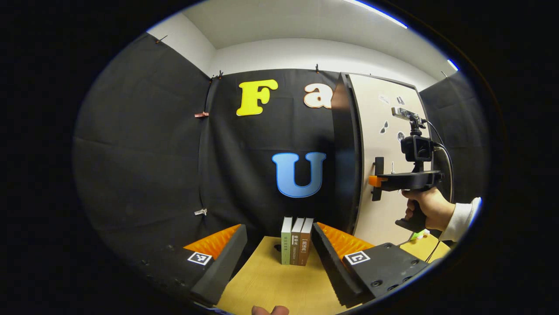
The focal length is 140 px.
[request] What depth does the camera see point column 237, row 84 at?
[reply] 32.7 inches.
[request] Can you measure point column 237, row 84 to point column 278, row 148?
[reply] 24.2 inches.
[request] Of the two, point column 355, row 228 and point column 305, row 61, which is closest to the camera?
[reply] Point column 355, row 228.
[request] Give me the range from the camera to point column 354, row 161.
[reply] 15.7 inches.
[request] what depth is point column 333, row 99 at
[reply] 23.5 inches.
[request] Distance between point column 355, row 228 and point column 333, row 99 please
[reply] 25.7 inches.
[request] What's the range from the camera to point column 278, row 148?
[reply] 32.5 inches.
